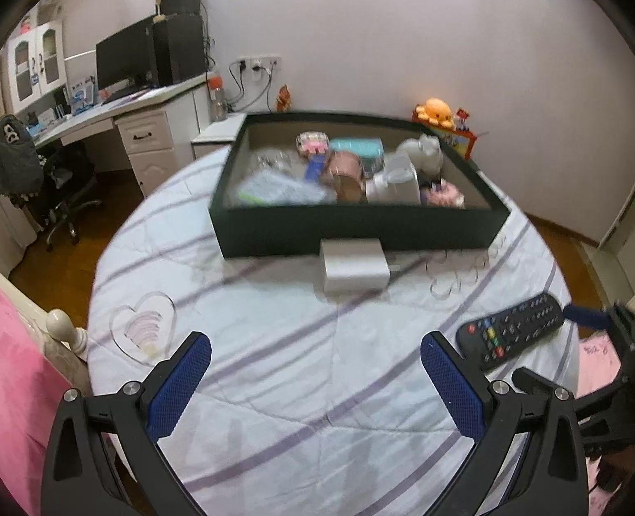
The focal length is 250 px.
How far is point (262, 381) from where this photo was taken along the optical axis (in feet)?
0.473

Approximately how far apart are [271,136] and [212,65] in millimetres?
1237

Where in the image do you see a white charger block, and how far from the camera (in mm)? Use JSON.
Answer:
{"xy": [353, 265], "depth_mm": 189}

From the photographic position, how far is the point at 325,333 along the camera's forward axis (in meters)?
0.171

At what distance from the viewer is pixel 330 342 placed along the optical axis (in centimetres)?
16.7

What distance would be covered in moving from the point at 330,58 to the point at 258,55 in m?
0.382

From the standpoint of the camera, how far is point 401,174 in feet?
0.777

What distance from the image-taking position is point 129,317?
15.9cm

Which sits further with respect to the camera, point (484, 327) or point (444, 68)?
point (444, 68)

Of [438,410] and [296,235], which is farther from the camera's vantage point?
[296,235]

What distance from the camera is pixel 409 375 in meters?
0.152

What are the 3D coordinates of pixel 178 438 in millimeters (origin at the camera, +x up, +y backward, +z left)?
(-112, -110, 86)

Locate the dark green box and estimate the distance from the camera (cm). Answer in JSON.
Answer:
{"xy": [361, 232], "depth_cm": 20.3}

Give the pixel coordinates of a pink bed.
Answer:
(15, 360)

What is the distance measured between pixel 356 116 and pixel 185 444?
42.6 centimetres

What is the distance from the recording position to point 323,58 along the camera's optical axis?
1012 millimetres

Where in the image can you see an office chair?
[64, 183]

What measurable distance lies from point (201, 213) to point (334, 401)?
0.716 feet

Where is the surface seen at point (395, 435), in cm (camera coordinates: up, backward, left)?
(-11.0, -12.4, -4.9)

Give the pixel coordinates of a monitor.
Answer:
(126, 64)

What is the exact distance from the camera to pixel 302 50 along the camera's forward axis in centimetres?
98.3

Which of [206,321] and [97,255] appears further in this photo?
[97,255]

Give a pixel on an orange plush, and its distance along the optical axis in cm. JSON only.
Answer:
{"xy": [437, 111], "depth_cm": 97.7}
